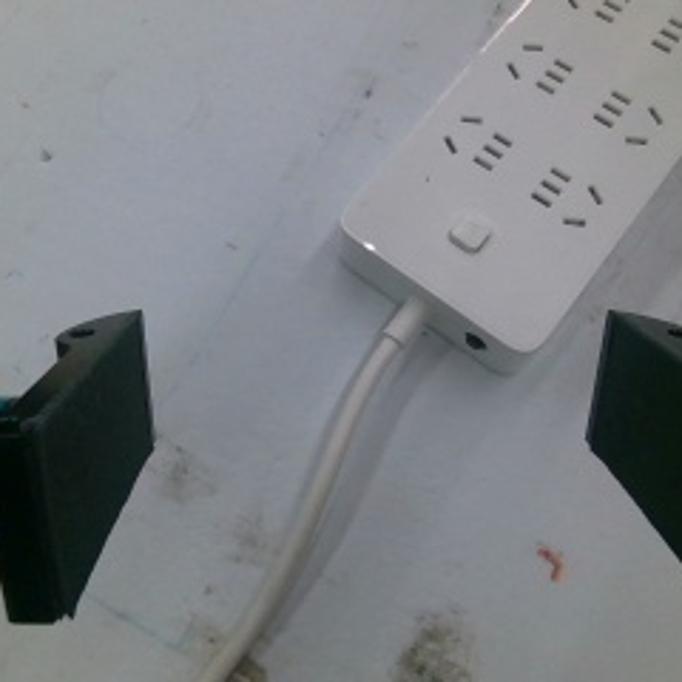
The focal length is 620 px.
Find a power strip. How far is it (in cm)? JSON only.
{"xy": [490, 220], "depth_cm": 22.3}
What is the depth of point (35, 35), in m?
0.304
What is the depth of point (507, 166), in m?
0.229
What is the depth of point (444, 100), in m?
0.239
